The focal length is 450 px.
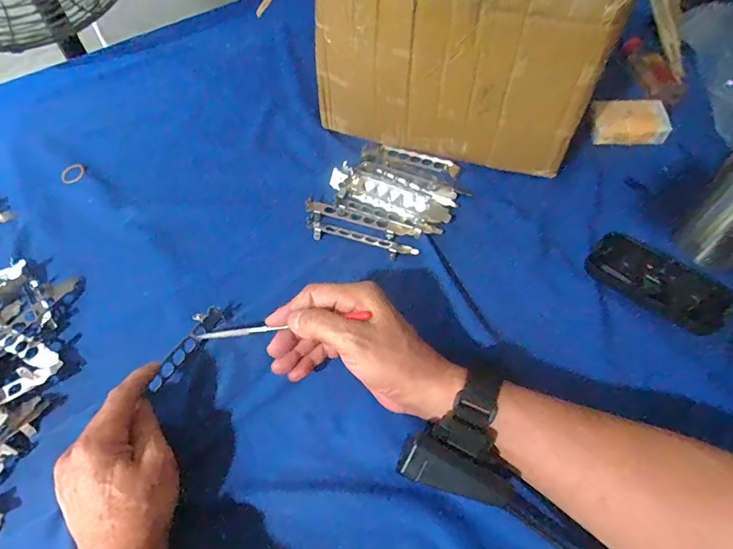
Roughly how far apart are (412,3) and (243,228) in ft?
0.89

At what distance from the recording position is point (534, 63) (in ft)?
1.40

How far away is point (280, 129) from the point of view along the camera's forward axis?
0.57 metres

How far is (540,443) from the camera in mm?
306

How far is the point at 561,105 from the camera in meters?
0.45

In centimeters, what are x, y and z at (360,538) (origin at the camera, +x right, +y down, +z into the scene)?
(-0.5, 19.0, 32.1)

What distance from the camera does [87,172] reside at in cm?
54.9

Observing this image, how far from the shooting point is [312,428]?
0.36 meters

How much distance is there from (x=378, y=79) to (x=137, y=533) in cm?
45.6

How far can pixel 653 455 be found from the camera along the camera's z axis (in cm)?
29.2

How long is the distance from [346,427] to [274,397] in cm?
6.7

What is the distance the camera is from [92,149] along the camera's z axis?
57.1cm

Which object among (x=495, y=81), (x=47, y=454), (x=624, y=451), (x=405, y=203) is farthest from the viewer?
(x=405, y=203)

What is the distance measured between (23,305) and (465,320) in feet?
1.44

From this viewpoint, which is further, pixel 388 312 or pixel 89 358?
pixel 89 358

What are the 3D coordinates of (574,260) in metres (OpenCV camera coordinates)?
(0.199, -0.013, 0.449)

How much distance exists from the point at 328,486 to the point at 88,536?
0.16m

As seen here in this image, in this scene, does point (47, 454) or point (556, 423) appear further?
point (47, 454)

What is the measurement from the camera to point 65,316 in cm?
42.7

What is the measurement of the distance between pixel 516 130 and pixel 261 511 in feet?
1.43

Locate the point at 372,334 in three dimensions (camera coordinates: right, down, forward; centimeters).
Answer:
(0.3, 4.3, 31.6)

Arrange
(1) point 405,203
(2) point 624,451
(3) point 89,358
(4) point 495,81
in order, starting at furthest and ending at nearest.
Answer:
(1) point 405,203, (4) point 495,81, (3) point 89,358, (2) point 624,451

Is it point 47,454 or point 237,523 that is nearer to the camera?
point 237,523
